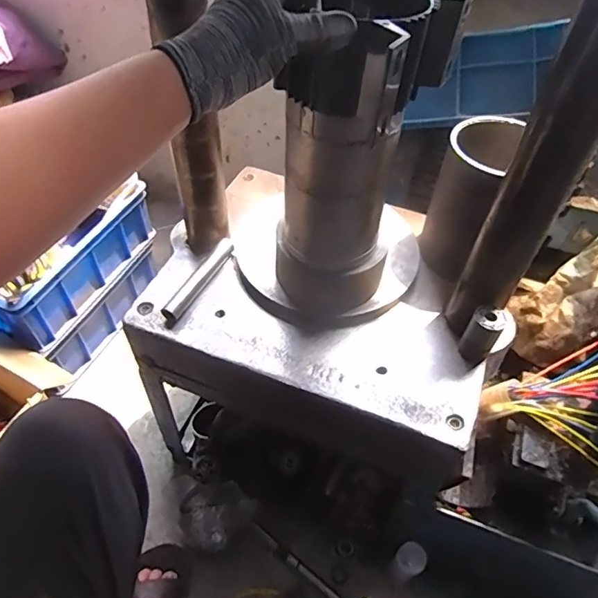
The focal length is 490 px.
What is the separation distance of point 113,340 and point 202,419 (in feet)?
1.16

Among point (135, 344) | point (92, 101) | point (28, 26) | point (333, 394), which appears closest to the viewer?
point (92, 101)

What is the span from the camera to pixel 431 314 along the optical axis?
26.43 inches

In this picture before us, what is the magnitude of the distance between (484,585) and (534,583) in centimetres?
7.8

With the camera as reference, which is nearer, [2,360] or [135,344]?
[135,344]

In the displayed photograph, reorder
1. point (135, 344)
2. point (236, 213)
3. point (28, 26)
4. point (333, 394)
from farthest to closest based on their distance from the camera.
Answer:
1. point (28, 26)
2. point (236, 213)
3. point (135, 344)
4. point (333, 394)

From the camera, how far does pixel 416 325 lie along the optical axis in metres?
0.66

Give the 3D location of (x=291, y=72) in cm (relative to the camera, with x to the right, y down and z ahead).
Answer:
(-0.7, -20.3, 44.3)

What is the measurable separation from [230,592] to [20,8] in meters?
1.39

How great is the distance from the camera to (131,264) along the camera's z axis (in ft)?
3.69

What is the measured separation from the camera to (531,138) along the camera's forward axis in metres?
0.45

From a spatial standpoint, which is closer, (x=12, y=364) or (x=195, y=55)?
(x=195, y=55)

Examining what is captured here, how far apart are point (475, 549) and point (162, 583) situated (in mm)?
526

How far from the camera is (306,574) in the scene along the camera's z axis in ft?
2.75

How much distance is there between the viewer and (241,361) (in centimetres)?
61.1

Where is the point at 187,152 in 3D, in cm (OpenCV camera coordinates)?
(-13.9, -18.1, 60.9)

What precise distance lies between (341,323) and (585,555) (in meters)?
0.45

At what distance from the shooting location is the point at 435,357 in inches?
24.75

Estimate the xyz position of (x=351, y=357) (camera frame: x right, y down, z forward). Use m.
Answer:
(0.066, 0.074, 0.621)

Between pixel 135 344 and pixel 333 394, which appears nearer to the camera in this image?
pixel 333 394

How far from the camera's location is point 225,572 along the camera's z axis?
842mm

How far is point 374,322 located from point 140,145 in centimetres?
38.9

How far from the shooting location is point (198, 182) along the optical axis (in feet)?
2.12
